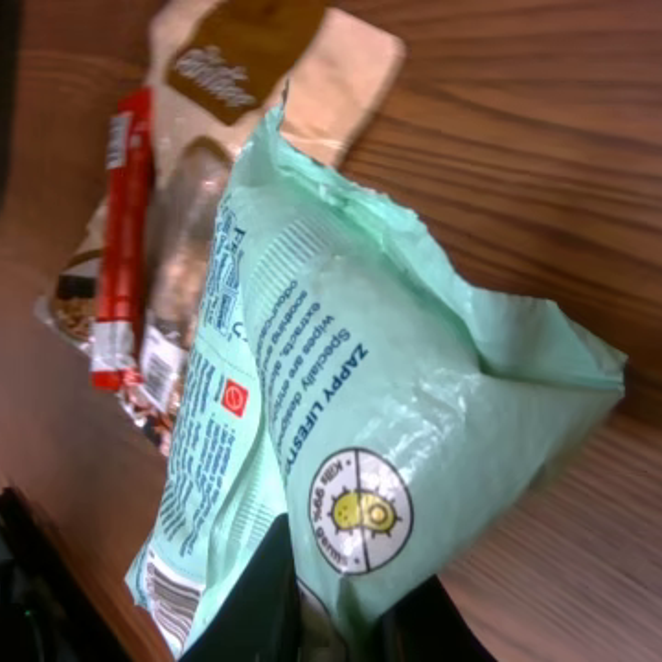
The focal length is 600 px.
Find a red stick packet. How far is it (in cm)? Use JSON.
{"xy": [129, 148], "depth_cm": 31.1}
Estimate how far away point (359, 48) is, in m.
0.232
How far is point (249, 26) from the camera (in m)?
0.265
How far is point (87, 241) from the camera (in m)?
0.351
